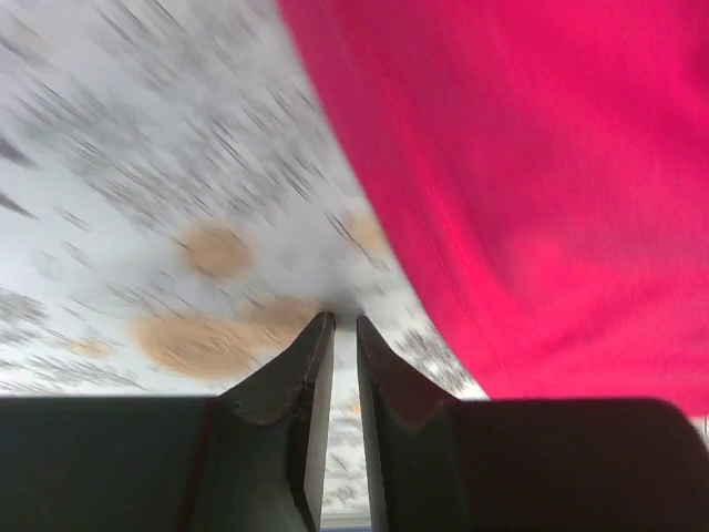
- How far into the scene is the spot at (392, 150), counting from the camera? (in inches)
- 3.9 inches
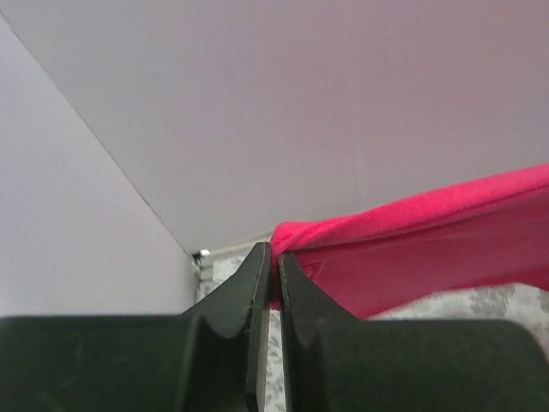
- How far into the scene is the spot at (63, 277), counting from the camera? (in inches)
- 15.6 inches
